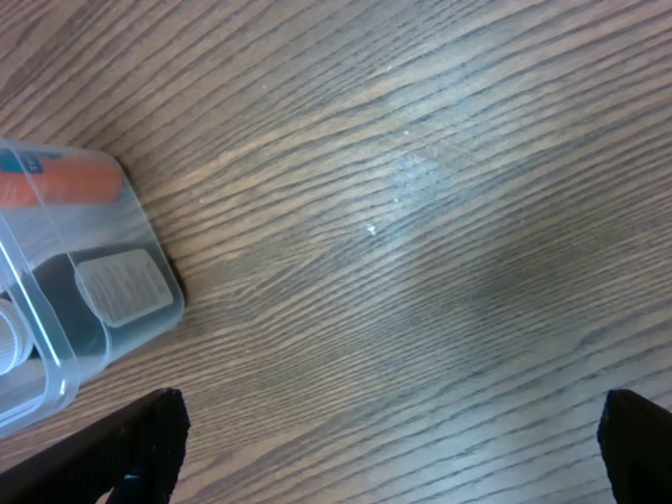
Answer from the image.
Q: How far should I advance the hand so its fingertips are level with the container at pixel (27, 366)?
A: 72 millimetres
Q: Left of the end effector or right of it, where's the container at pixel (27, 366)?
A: Left
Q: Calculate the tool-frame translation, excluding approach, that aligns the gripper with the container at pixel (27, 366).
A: Left: 145 millimetres and down: 46 millimetres
